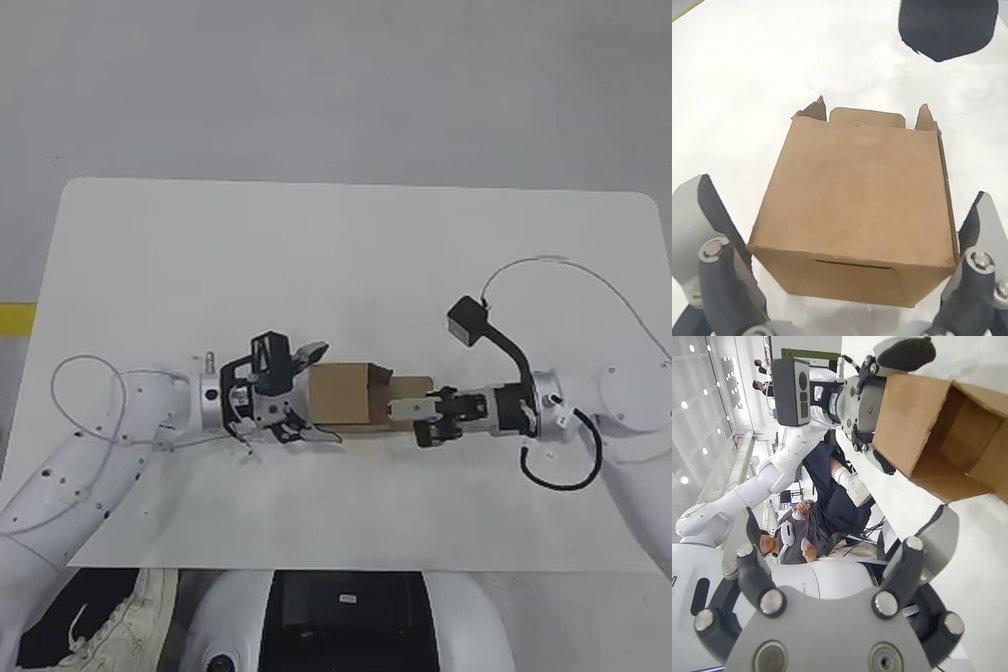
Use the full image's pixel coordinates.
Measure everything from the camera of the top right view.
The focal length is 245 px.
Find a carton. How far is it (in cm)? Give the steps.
Position in the image: (855, 194)
Opposite edges: (764, 195), (952, 209)
Span in pixels = sqrt((952 - 764)^2 + (209 - 195)^2) = 189 px
True span ≈ 7.8 cm
Depth = focal length * true span / span in pixels = 245 * 7.8 / 189 = 10.1 cm
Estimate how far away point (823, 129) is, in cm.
12.2
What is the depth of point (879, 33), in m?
0.391
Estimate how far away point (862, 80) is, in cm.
30.8
